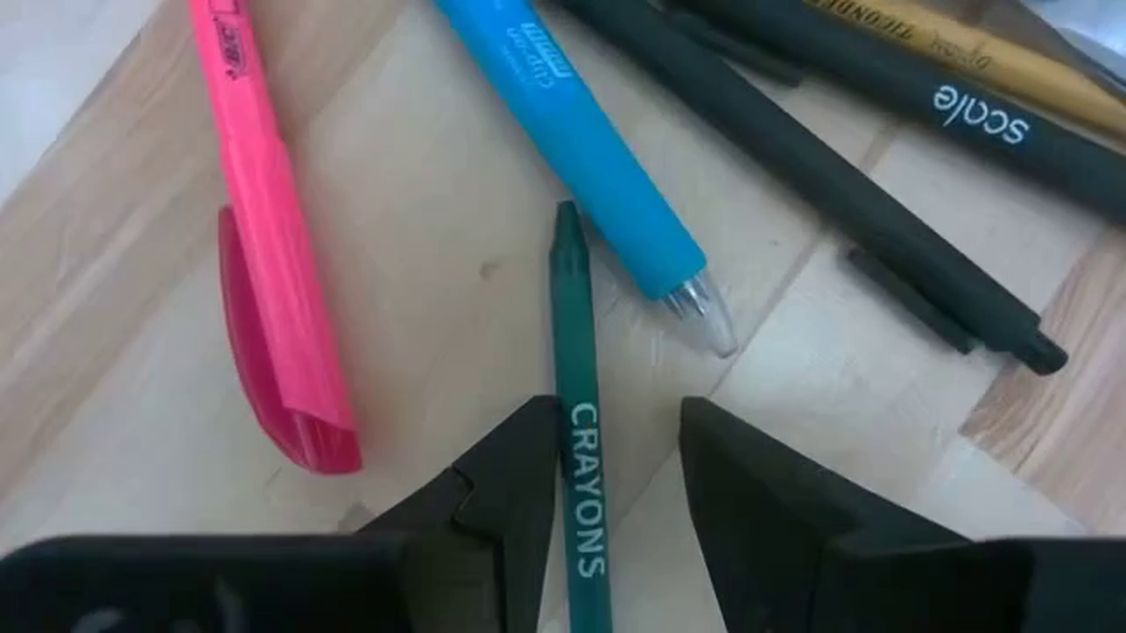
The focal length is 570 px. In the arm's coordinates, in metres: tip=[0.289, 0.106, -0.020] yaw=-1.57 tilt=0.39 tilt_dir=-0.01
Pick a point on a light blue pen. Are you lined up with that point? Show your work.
Light blue pen: pixel (572, 123)
Spot straight below the gripper: (619, 418)
Gap right in the image: about -0.009 m
Gap up in the image: about 0.050 m
Image right, in the arm's axes = (cos(yaw), sin(yaw)) = (cos(-1.57), sin(-1.57)) = (0.001, -1.000)
Image up, in the arm's axes = (-sin(yaw), cos(yaw)) = (1.000, 0.001)
Move = gap right * image right + gap up * image up = -0.009 * (0.001, -1.000) + 0.050 * (1.000, 0.001) = (0.050, 0.009) m
Target = tip + move = (0.289, 0.106) + (0.050, 0.009) = (0.339, 0.115) m
Length of the move = sqrt(0.050^2 + 0.009^2) = 0.051 m
Lined up (within 0.02 m)? 0.051 >= 0.02, so no
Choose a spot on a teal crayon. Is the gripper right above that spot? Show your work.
Teal crayon: pixel (576, 377)
Spot straight below the gripper: (619, 418)
Gap right in the image: about -0.008 m
Gap up in the image: about 0.008 m
Image right, in the arm's axes = (cos(yaw), sin(yaw)) = (cos(-1.57), sin(-1.57)) = (0.001, -1.000)
Image up, in the arm's axes = (-sin(yaw), cos(yaw)) = (1.000, 0.001)
Move = gap right * image right + gap up * image up = -0.008 * (0.001, -1.000) + 0.008 * (1.000, 0.001) = (0.008, 0.008) m
Target = tip + move = (0.289, 0.106) + (0.008, 0.008) = (0.297, 0.114) m
Length of the move = sqrt(0.008^2 + 0.008^2) = 0.011 m
Lined up (within 0.02 m)? 0.011 < 0.02, so yes
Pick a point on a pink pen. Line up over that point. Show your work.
Pink pen: pixel (266, 264)
Spot straight below the gripper: (619, 418)
Gap right in the image: about -0.060 m
Gap up in the image: about 0.027 m
Image right, in the arm's axes = (cos(yaw), sin(yaw)) = (cos(-1.57), sin(-1.57)) = (0.001, -1.000)
Image up, in the arm's axes = (-sin(yaw), cos(yaw)) = (1.000, 0.001)
Move = gap right * image right + gap up * image up = -0.060 * (0.001, -1.000) + 0.027 * (1.000, 0.001) = (0.027, 0.060) m
Target = tip + move = (0.289, 0.106) + (0.027, 0.060) = (0.316, 0.166) m
Length of the move = sqrt(0.027^2 + 0.060^2) = 0.066 m
Lined up already (within 0.02 m)? 0.066 >= 0.02, so no
